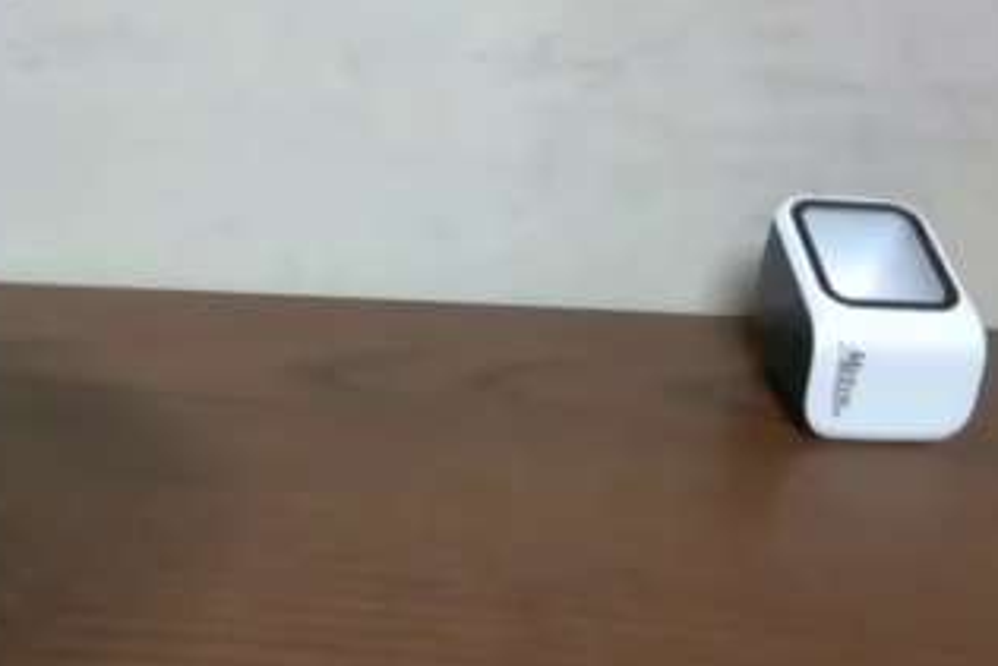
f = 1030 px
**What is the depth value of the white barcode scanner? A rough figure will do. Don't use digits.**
Forty-seven centimetres

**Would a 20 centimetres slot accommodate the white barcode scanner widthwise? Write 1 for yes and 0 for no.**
1

